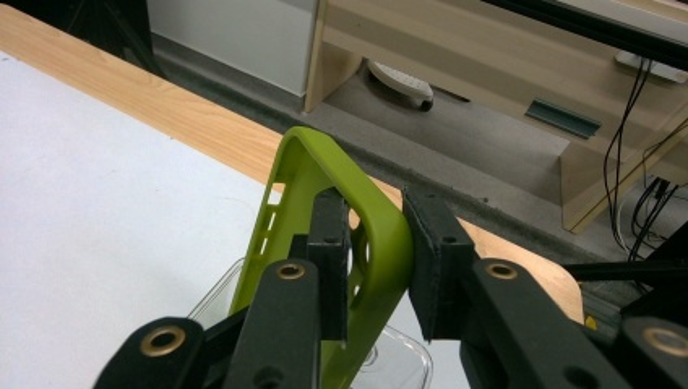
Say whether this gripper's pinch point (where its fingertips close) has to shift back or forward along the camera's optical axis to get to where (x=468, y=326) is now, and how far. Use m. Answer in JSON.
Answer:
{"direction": "back", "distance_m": 0.040}

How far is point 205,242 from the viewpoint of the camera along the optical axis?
10.03 inches

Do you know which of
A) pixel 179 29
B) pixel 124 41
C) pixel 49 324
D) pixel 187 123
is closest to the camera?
pixel 49 324

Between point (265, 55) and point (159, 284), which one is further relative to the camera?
point (265, 55)

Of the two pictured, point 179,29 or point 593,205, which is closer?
point 593,205

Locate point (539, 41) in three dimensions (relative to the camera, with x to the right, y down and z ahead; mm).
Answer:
(583, -453, 1037)

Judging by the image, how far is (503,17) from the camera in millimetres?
1039

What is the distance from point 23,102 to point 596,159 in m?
1.665

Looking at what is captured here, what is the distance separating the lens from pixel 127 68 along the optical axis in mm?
432

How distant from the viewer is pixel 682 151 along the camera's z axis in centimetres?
103.2

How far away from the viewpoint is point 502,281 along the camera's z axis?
66 millimetres

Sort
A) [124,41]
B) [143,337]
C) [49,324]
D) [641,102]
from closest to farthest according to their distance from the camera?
[143,337] < [49,324] < [641,102] < [124,41]

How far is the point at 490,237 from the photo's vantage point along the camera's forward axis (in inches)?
13.72

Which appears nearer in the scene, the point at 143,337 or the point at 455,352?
the point at 143,337

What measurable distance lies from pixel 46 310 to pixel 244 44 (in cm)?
146.4

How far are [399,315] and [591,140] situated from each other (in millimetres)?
1200

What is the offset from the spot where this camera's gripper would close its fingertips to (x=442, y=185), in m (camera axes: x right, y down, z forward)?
(0.388, -0.040, 1.299)

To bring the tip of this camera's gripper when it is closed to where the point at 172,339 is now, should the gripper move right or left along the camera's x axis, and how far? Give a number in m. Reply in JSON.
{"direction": "left", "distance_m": 0.037}

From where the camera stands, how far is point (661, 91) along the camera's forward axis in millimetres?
974

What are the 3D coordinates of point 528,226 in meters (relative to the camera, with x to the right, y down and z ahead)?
(0.708, 0.123, 1.342)

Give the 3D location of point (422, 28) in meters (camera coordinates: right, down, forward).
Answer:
(0.263, -0.547, 1.158)

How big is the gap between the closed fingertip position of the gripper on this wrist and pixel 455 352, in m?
0.170

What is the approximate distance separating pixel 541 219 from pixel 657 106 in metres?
0.535

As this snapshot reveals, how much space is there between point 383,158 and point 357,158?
11.4cm

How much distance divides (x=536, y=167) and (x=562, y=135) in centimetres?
52.4

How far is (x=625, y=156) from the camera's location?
3.651 feet

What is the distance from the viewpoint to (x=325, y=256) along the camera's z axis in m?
0.076
